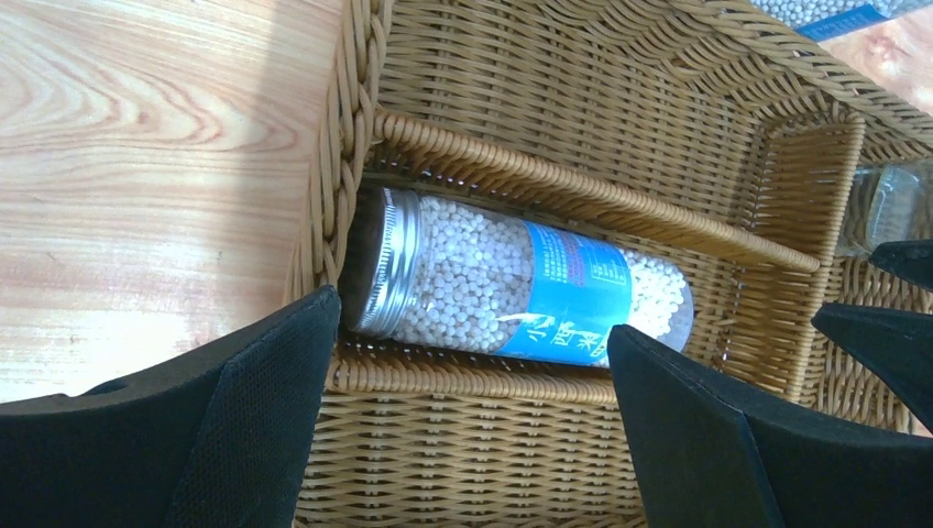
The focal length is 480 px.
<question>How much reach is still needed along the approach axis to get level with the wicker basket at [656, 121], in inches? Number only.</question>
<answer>6.4</answer>
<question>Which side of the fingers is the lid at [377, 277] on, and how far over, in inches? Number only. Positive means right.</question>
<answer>-1.3</answer>
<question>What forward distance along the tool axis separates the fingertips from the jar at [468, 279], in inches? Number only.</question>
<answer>1.1</answer>
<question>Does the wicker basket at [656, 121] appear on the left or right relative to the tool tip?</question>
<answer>right</answer>
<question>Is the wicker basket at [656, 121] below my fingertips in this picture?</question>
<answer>no</answer>
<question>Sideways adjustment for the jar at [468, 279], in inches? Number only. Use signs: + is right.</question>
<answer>-0.1</answer>
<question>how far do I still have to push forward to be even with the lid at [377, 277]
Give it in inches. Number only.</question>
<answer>0.7</answer>
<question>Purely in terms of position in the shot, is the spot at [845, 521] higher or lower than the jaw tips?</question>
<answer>lower</answer>
